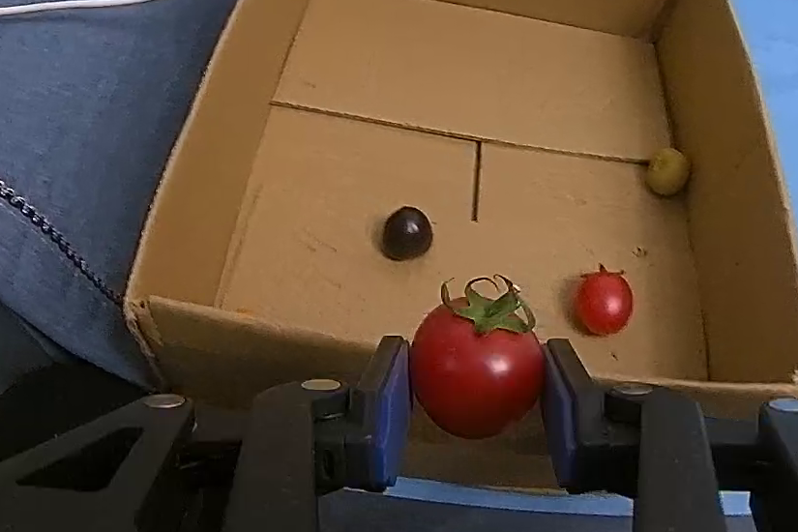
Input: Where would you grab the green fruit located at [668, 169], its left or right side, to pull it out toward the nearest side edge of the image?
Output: Right.
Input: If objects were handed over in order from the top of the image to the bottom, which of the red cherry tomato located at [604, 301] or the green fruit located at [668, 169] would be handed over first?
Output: The green fruit.
